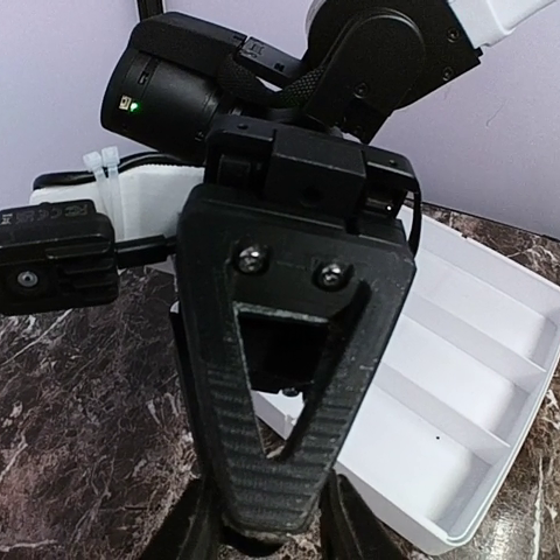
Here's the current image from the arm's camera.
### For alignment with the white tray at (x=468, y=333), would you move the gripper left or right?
right

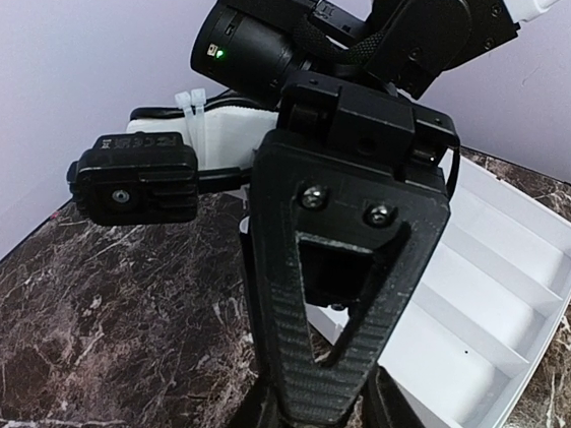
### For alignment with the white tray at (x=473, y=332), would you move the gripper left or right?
right

